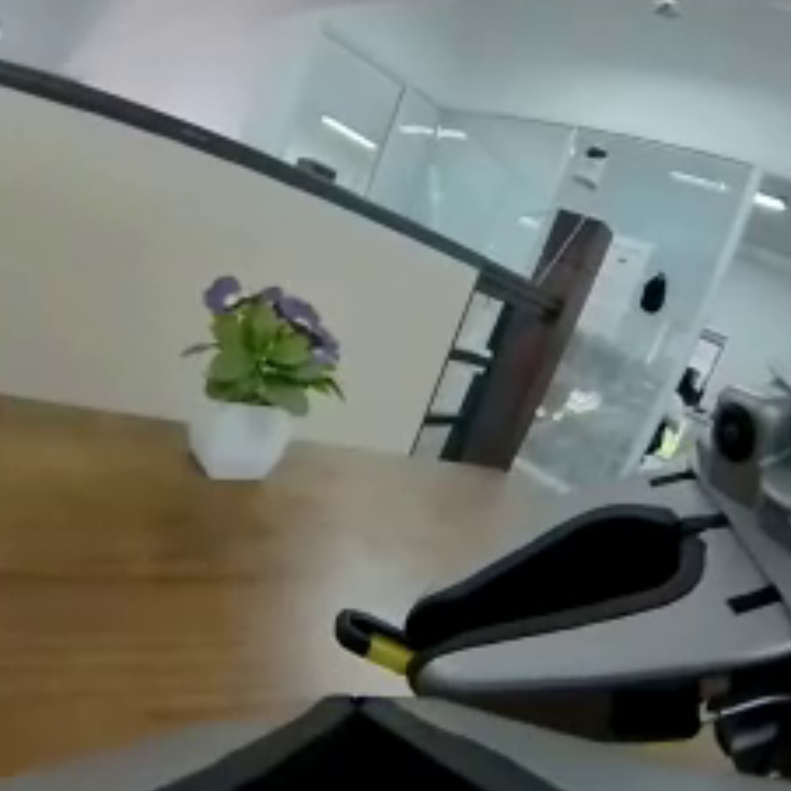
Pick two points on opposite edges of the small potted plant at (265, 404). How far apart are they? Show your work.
Actual size ≈ 13.9 cm
Endpoints: (261, 290), (268, 472)
Apparent size = √((268 − 261)² + (472 − 290)²) = 182 px
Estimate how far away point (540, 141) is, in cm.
320.9
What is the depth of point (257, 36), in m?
2.71
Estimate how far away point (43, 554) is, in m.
0.26
